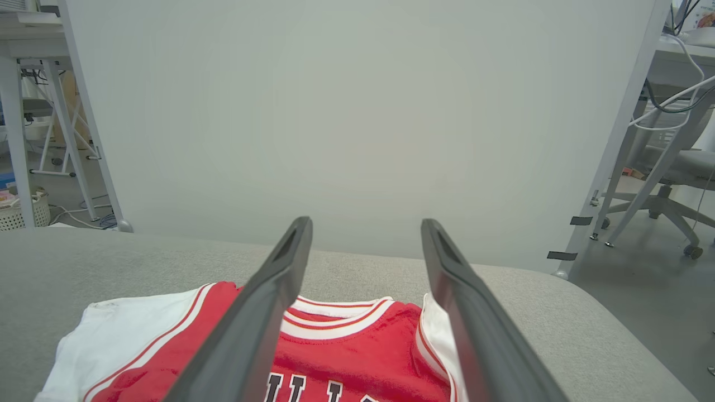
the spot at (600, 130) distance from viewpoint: 525 mm
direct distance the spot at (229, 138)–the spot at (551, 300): 686 mm
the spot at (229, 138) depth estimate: 635 mm
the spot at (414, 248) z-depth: 680 mm
